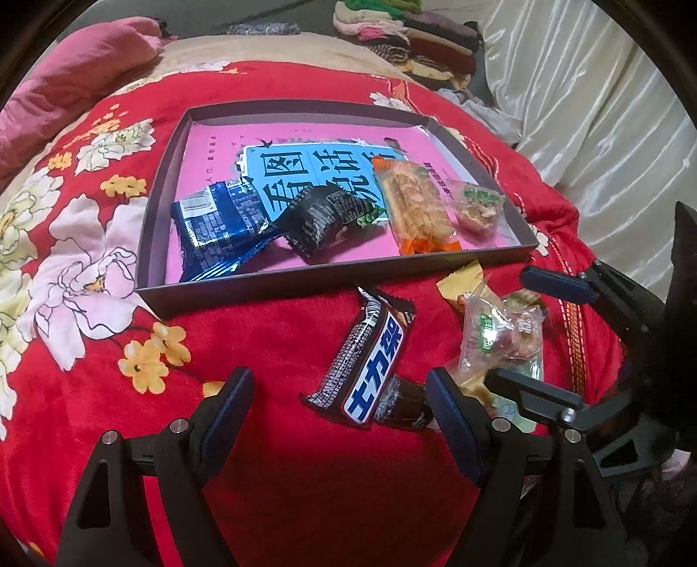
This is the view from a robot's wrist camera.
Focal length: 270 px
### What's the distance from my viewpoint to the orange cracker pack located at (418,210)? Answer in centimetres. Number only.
17.5

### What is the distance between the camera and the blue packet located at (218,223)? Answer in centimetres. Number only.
13.6

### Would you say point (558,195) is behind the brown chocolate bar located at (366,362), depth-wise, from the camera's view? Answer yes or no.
yes

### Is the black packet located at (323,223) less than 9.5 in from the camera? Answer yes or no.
yes

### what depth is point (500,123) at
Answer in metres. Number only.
1.009

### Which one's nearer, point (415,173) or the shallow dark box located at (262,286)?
shallow dark box located at (262,286)

